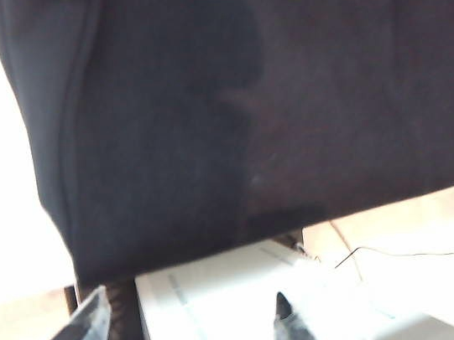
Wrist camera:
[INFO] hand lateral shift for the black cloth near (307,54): 3.9 centimeters to the right
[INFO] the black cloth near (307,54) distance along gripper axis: 8.0 centimeters
